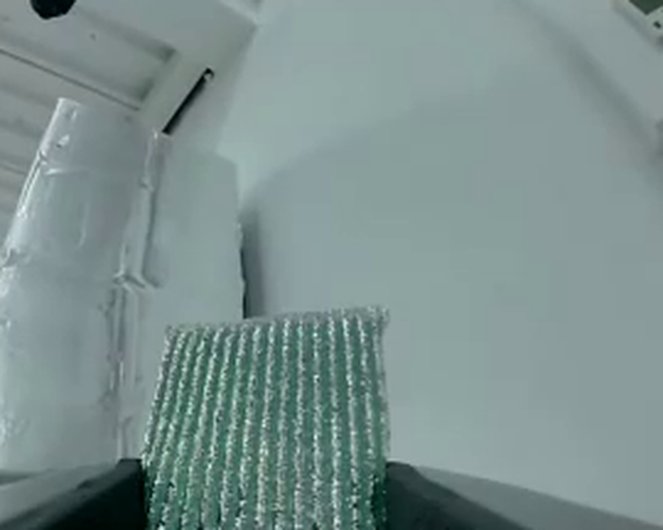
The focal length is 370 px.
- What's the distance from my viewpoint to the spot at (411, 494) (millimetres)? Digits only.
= 76
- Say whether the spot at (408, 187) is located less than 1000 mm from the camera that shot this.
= Yes.
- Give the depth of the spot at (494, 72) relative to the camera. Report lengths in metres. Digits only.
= 0.469
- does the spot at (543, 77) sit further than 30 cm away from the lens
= Yes.
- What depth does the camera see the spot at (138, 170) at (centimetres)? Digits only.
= 54.2
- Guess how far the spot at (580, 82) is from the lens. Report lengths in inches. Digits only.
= 15.2
